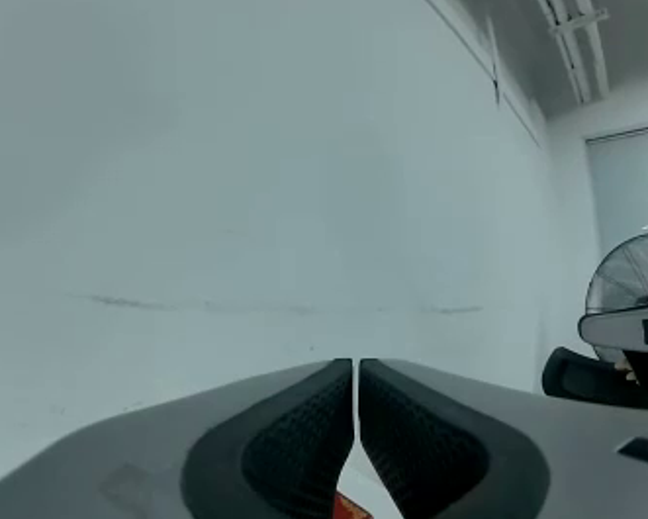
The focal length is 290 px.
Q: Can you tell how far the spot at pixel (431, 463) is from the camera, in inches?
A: Somewhere near 3.0 inches.
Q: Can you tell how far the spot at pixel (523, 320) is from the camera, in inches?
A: Somewhere near 46.7 inches.
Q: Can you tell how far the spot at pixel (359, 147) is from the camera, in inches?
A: Somewhere near 22.2 inches.
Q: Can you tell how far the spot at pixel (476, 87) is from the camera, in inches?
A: Somewhere near 38.1 inches.
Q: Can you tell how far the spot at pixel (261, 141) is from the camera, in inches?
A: Somewhere near 17.1 inches.
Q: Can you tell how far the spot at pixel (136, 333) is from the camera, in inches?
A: Somewhere near 13.2 inches.
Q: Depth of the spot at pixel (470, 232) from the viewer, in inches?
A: Around 33.7 inches.
